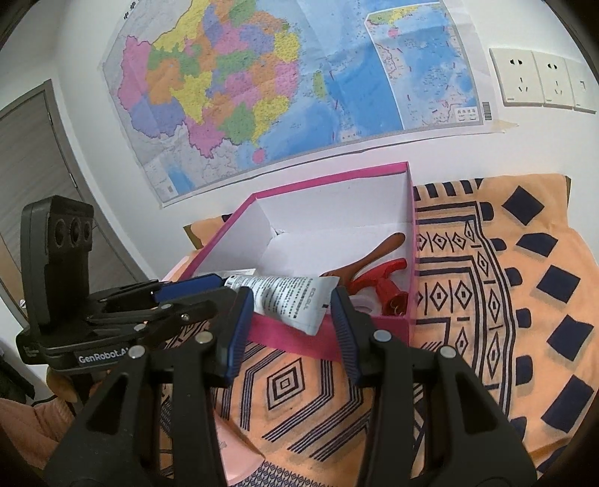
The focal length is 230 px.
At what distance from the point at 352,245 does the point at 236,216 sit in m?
0.21

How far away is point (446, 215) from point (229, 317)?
0.35m

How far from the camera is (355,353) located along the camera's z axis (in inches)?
2.78

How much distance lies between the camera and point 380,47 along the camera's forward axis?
22.2 centimetres

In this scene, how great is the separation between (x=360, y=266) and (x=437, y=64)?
314 mm

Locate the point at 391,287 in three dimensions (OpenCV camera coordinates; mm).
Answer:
(113, 59, 238)

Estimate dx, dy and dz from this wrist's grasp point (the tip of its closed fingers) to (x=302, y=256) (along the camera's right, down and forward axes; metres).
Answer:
(0.020, 0.000, 0.265)

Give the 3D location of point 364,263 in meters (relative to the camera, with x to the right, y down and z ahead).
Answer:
(0.102, 0.038, 0.304)

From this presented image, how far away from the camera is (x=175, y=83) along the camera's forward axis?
399 mm

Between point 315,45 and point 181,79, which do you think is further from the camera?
point 181,79

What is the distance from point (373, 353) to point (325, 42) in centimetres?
37.4

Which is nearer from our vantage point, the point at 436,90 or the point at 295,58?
the point at 436,90

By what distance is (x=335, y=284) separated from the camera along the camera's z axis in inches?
5.05

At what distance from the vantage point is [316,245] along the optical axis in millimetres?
402

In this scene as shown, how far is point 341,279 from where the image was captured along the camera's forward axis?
0.960 ft

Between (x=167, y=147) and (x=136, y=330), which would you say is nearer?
(x=136, y=330)

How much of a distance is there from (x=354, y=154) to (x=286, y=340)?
296mm

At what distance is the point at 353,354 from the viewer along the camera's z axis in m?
0.07

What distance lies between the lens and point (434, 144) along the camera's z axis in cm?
27.7

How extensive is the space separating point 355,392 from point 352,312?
155 millimetres

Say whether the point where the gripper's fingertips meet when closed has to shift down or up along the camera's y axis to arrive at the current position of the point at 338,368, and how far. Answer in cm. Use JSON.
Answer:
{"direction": "down", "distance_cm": 10.6}

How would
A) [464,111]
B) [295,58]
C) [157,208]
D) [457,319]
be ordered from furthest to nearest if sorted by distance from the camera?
[157,208] → [295,58] → [464,111] → [457,319]

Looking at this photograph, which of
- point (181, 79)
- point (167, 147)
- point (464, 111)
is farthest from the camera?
point (167, 147)

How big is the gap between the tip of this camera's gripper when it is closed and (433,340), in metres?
0.17

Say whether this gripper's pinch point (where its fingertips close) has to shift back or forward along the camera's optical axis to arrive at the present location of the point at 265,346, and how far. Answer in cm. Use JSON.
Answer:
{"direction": "forward", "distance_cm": 14.9}

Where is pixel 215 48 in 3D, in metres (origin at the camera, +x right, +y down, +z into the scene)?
(-0.143, -0.357, 0.315)

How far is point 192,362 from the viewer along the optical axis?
6.3 cm
